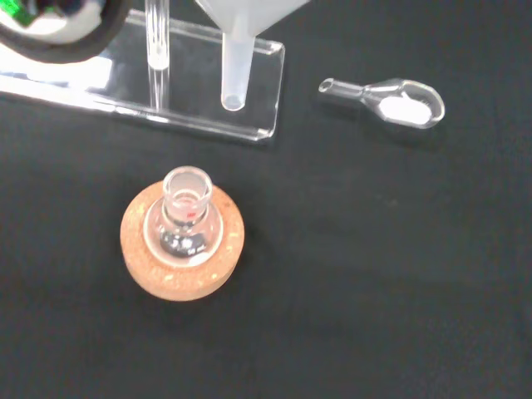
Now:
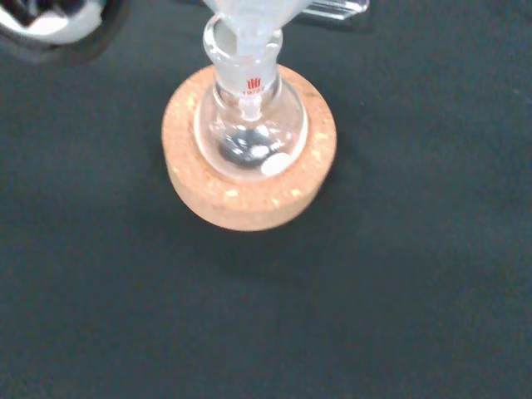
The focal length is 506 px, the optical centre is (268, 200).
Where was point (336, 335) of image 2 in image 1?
[241, 377]
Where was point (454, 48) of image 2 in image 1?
[335, 164]
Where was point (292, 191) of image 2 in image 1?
[212, 275]
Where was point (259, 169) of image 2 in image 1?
[189, 260]
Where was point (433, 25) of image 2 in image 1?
[321, 146]
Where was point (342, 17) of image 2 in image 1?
[256, 139]
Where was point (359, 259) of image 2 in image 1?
[260, 321]
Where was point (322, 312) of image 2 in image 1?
[232, 361]
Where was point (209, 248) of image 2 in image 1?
[151, 315]
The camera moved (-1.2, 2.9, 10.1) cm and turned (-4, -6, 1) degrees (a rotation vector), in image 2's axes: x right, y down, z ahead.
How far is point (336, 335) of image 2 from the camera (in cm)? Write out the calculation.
In image 1: (241, 377)
Lens distortion: small
Corrected for the turn = (241, 377) rotated by (4, 6, -1) degrees = (297, 338)
Disparity in x = 297 − 336 = -39 px
Pixels from centre = 297 − 268 = 29 px
Depth = (focal length × move right − pixels from centre × move ahead) ÷ disparity = (506 × (-1.2) − 29 × 10.1) ÷ (-39) = (-607.2 − 292.9) ÷ (-39) = -900.1 ÷ (-39) = 23.1 cm
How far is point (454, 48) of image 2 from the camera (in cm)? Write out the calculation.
In image 1: (335, 164)
Lens distortion: small
Corrected for the turn = (335, 164) rotated by (4, 6, -1) degrees = (390, 125)
Disparity in y = 125 − 48 = 77 px
Pixels from centre = 125 − 200 = -75 px
Depth = (focal length × move down − pixels from centre × move ahead) ÷ disparity = (506 × 2.9 − (-75) × 10.1) ÷ 77 = (1467.4 − (-757.5)) ÷ 77 = 2224.9 ÷ 77 = 28.9 cm
